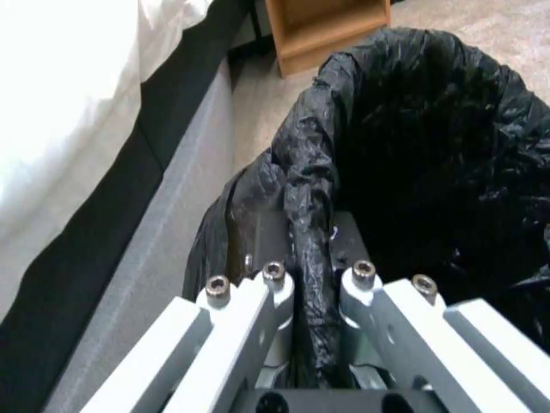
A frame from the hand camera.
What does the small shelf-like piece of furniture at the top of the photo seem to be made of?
Wood, or something wood-like
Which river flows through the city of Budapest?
The Danube flows through Budapest.
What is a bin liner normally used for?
It holds rubbish and keeps the inside of the bin clean.
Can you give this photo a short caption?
Gripper grasping the rim of a lined bin
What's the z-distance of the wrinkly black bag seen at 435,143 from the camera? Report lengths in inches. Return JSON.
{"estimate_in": 7.1}
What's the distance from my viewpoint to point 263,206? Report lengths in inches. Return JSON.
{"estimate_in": 5.2}
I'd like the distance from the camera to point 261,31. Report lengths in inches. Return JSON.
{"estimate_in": 50.0}
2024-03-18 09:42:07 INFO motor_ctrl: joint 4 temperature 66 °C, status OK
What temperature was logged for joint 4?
66 °C
